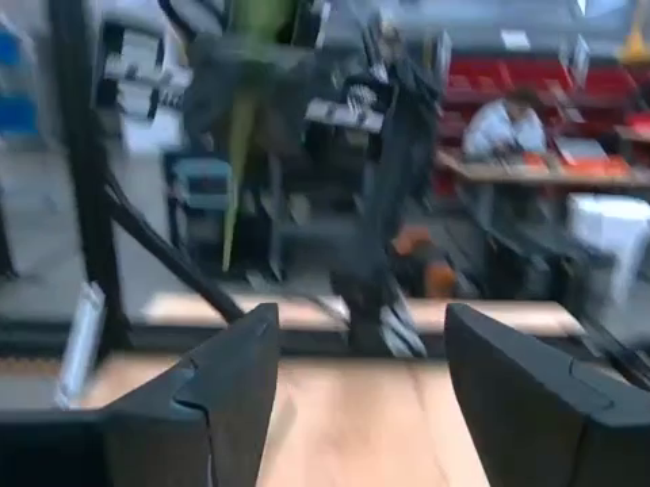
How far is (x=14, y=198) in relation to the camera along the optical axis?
3.897 metres

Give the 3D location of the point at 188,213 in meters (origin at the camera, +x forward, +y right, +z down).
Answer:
(2.744, -0.854, -0.191)

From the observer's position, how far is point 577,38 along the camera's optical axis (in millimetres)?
3765

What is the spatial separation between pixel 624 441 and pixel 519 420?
0.073 ft

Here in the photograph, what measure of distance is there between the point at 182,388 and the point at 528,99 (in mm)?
4289

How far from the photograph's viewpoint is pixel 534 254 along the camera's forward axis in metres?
2.092

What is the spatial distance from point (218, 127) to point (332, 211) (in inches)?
114.47

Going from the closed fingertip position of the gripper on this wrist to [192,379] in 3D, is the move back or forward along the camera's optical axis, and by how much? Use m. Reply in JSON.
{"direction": "back", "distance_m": 0.043}

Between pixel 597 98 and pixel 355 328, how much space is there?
4053 millimetres

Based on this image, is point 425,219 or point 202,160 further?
point 425,219

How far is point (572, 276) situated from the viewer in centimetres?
204.4

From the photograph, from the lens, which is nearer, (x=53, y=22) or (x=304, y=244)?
(x=53, y=22)

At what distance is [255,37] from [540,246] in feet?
7.187

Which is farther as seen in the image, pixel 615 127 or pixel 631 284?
pixel 615 127

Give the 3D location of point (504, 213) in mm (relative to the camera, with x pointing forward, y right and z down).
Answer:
(3262, 1334, -226)

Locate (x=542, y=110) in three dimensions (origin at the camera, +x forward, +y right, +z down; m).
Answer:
(3.747, 1.861, -1.142)

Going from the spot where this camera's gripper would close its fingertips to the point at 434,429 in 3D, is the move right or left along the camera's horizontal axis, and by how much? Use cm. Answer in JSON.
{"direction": "right", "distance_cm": 11.6}

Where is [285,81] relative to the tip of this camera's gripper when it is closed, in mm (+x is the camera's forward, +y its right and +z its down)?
(143, -33, -112)

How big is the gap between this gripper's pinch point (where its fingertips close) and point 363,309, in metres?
0.502

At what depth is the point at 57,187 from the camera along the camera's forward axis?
4.133 metres

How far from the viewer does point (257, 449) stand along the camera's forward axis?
88 mm

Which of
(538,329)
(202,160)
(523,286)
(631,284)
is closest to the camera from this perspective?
(538,329)

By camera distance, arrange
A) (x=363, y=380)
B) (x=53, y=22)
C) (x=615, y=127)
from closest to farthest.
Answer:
(x=53, y=22) < (x=363, y=380) < (x=615, y=127)

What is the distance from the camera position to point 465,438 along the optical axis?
1.615 feet

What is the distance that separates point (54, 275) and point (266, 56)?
3180 mm

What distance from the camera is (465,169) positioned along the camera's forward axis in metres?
2.953

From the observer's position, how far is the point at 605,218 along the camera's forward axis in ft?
8.186
